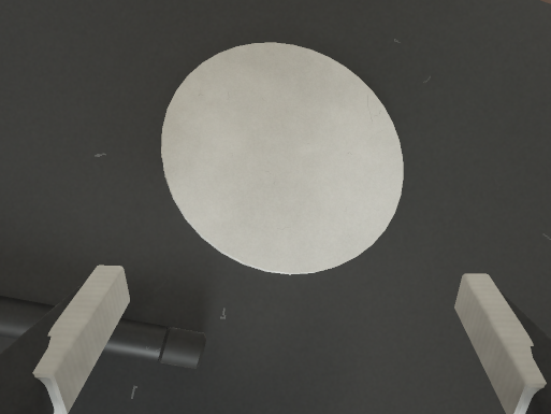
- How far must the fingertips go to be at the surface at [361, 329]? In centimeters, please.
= 5
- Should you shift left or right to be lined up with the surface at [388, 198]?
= right
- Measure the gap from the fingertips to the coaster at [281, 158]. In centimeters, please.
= 6
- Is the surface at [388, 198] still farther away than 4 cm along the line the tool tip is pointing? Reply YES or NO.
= YES
